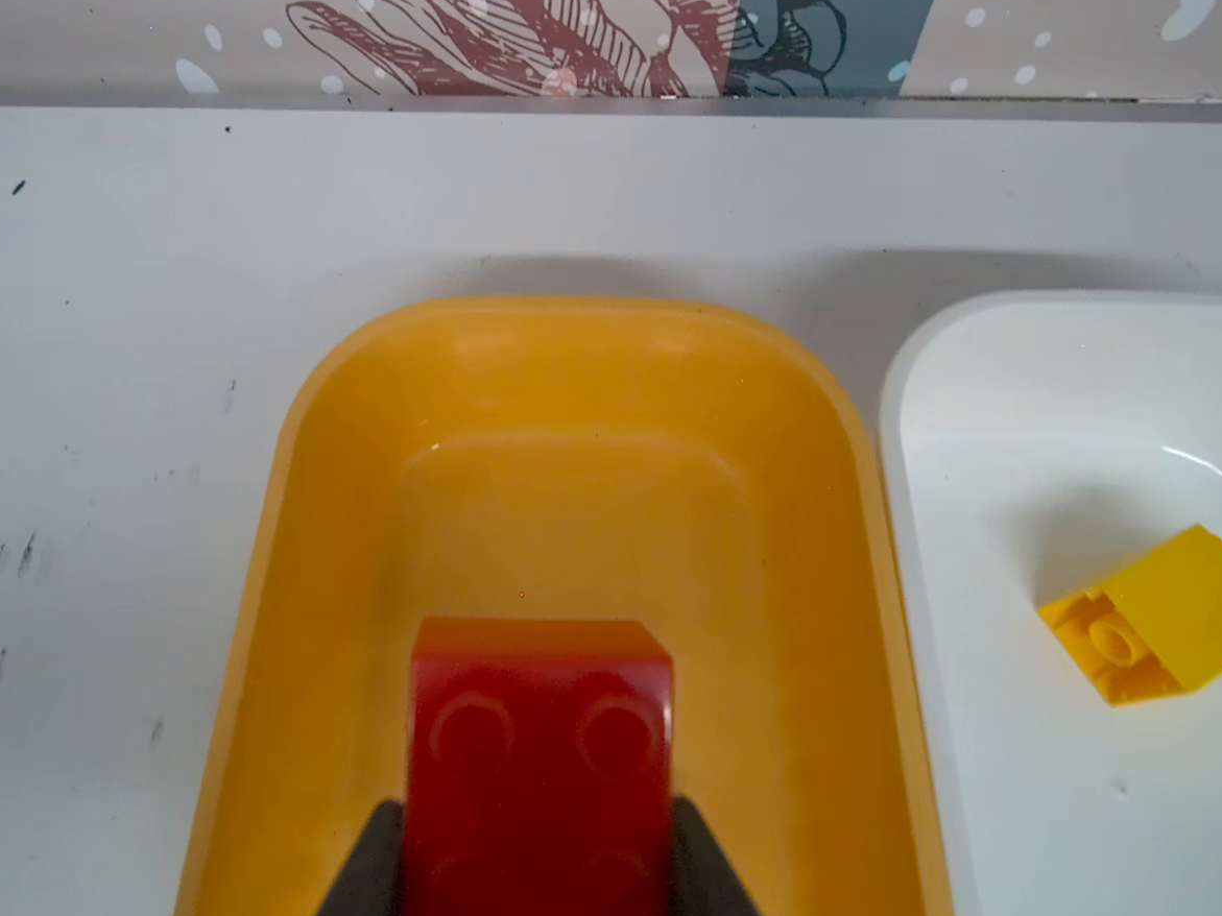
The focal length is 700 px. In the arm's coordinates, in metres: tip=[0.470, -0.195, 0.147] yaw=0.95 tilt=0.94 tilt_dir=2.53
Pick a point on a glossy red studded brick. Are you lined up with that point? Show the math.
Glossy red studded brick: at (538, 795)
Spot straight below the gripper: (530, 828)
Gap right in the picture ≈ 0.001 m
Gap up in the picture ≈ 0.003 m
Picture right, in the arm's axes = (cos(yaw), sin(yaw)) = (cos(0.95), sin(0.95)) = (0.582, 0.813)
Picture up, in the arm's axes = (-sin(yaw), cos(yaw)) = (-0.813, 0.582)
Move = gap right × picture right + gap up × picture up = 0.001 × (0.582, 0.813) + 0.003 × (-0.813, 0.582) = (-0.002, 0.003) m
Goal = tip + move = (0.470, -0.195) + (-0.002, 0.003) = (0.468, -0.192) m
Distance to move = √((-0.002)² + 0.003²) = 0.004 m
Lined up (within 0.02 m)? 0.004 < 0.02, so yes
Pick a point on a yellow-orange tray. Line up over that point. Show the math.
Yellow-orange tray: at (291, 488)
Spot straight below the gripper: (530, 828)
Gap right in the picture ≈ -0.066 m
Gap up in the picture ≈ 0.077 m
Picture right, in the arm's axes = (cos(yaw), sin(yaw)) = (cos(0.95), sin(0.95)) = (0.582, 0.813)
Picture up, in the arm's axes = (-sin(yaw), cos(yaw)) = (-0.813, 0.582)
Move = gap right × picture right + gap up × picture up = -0.066 × (0.582, 0.813) + 0.077 × (-0.813, 0.582) = (-0.101, -0.009) m
Goal = tip + move = (0.470, -0.195) + (-0.101, -0.009) = (0.369, -0.204) m
Distance to move = √((-0.101)² + (-0.009)²) = 0.101 m
Lined up before the move (within 0.02 m)? 0.101 ≥ 0.02, so no
